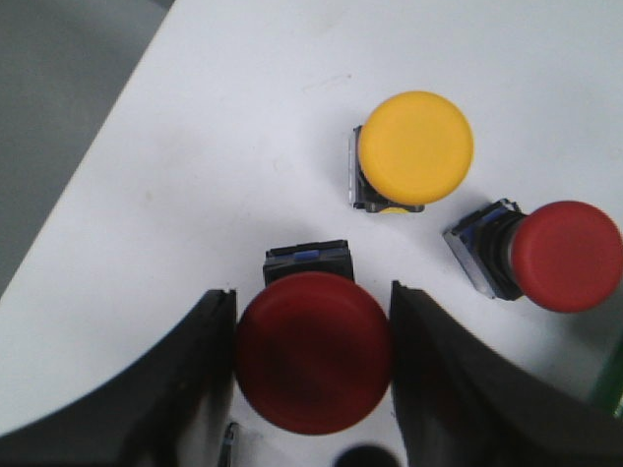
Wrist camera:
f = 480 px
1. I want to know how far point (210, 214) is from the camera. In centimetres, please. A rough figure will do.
Approximately 23cm.
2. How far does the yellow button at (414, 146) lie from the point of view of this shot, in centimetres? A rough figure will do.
The depth is 16cm.
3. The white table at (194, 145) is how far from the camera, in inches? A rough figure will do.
Roughly 9in.
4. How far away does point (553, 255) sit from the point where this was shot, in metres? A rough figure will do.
About 0.16m.
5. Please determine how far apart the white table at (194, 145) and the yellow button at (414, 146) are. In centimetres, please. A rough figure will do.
roughly 12cm
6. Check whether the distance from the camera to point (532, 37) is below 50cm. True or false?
True
